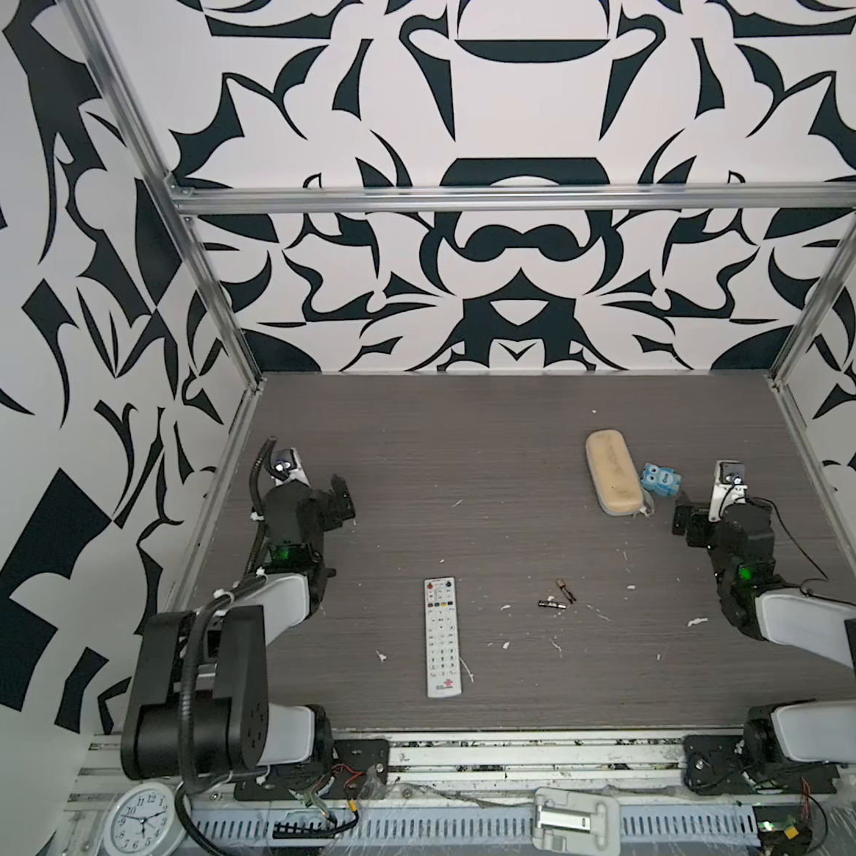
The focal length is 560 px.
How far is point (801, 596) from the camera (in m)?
0.62
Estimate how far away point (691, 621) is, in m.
0.88
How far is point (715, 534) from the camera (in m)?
0.80
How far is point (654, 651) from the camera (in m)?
0.85
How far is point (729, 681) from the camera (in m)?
0.82
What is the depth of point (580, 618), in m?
0.89
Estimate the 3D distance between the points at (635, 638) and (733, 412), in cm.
57.5
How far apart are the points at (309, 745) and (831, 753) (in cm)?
56.1
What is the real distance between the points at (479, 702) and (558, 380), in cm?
69.4
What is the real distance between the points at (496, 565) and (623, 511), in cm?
24.5
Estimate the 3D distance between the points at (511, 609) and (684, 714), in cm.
29.1
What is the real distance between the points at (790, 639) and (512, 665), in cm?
39.6
